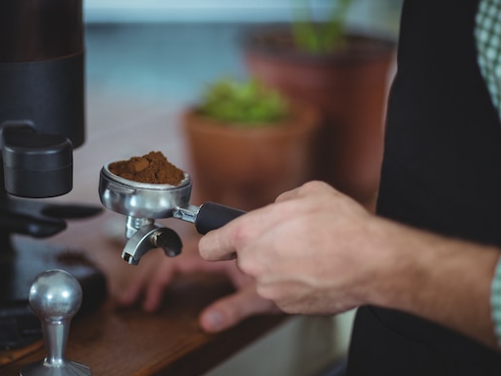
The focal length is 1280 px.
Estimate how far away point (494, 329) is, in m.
0.883
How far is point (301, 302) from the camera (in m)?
0.923
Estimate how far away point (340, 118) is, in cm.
157.6
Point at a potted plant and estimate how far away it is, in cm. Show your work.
Pixel: (247, 143)
Opposite edges: (189, 154), (317, 130)
Apparent span = sqrt((317 - 189)**2 + (154 - 130)**2) = 130 px
Real span ~ 14.5 cm
Depth = focal length * real span / apparent span = 1280 * 14.5 / 130 = 142.8 cm
